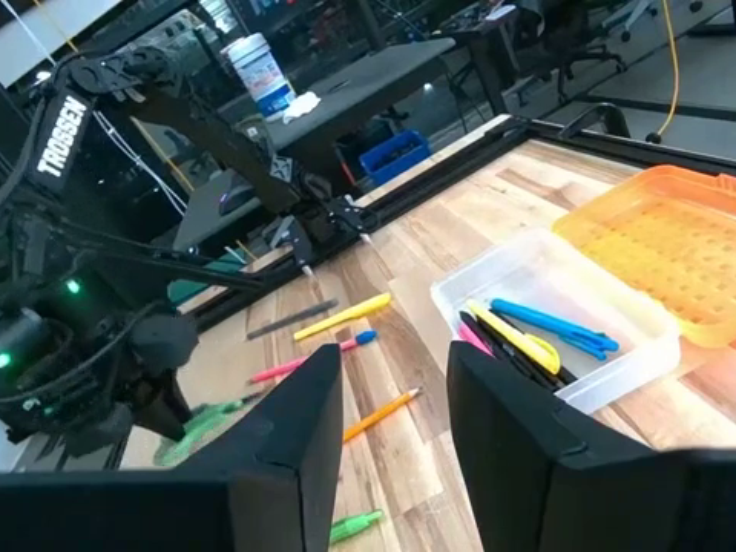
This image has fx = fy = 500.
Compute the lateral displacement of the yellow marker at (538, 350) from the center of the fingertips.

Right by 14.3 cm

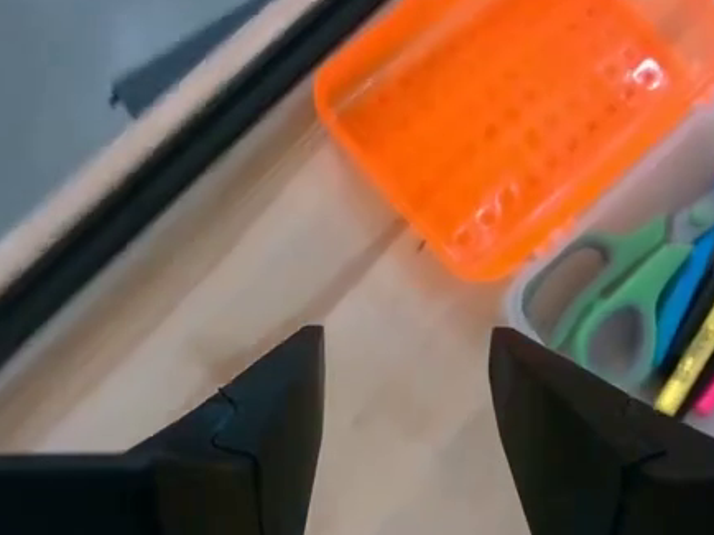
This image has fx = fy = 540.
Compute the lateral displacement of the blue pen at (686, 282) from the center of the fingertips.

Right by 15.5 cm

